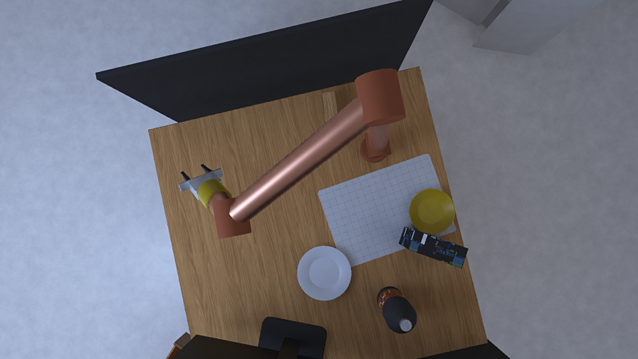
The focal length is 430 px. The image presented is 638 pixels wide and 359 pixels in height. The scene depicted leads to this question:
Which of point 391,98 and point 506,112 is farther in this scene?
point 506,112

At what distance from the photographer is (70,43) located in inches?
90.69

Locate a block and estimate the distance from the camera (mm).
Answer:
[330, 105], 1439 mm

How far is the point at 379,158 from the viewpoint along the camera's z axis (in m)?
1.436

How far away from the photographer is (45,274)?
2.237 metres

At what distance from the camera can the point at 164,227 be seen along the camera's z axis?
7.328 feet

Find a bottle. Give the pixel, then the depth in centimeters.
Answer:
(396,310), 118.9 centimeters

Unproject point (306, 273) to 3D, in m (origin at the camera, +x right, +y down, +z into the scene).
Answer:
(-0.042, 0.316, 1.449)

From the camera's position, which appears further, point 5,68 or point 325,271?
point 5,68

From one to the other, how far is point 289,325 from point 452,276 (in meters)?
0.569

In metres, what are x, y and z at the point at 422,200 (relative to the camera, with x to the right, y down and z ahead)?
(0.349, 0.071, 1.454)

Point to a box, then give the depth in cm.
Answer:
(433, 247), 124.1 cm

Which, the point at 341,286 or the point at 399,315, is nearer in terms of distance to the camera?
the point at 399,315

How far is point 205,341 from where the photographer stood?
1.337 metres

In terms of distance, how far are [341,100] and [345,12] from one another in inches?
39.05

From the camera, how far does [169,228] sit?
1.479m

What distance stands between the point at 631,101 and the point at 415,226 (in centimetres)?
158.9

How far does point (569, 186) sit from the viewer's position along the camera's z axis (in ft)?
7.173

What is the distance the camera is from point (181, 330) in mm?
2201

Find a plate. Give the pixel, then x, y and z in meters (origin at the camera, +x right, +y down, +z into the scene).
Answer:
[431, 211], at (0.379, 0.107, 1.452)

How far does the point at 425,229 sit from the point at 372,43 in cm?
65.0
